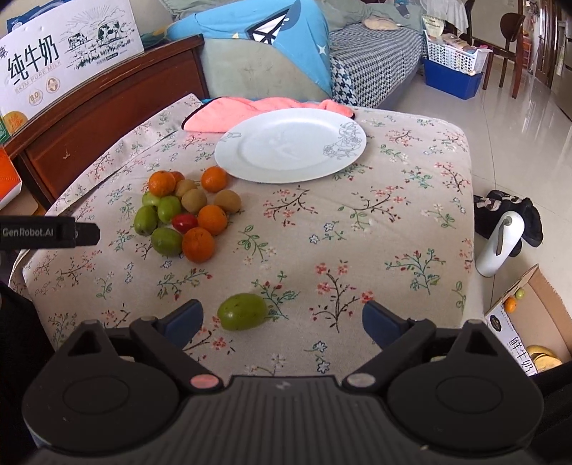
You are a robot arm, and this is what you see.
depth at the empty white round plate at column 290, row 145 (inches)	14
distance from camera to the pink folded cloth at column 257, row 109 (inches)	17
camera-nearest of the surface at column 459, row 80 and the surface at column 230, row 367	surface at column 230, row 367
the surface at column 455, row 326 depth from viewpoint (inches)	7
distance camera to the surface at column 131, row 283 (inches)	9
